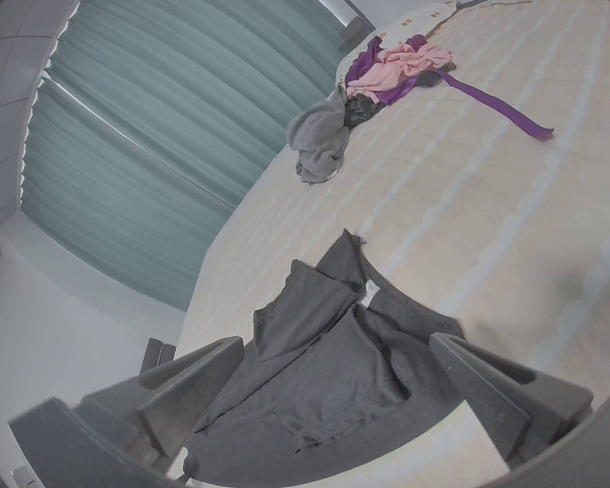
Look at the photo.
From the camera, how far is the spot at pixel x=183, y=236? 1.849 metres
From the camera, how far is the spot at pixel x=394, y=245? 0.207 metres
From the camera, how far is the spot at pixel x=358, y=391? 0.138 metres
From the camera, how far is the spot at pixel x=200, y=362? 0.068 metres
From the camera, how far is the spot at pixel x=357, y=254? 0.234 metres
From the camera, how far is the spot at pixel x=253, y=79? 1.204 metres
